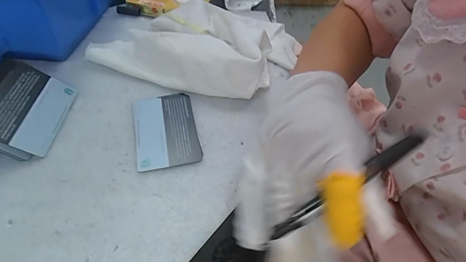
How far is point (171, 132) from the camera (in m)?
0.266
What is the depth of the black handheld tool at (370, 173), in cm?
18.9
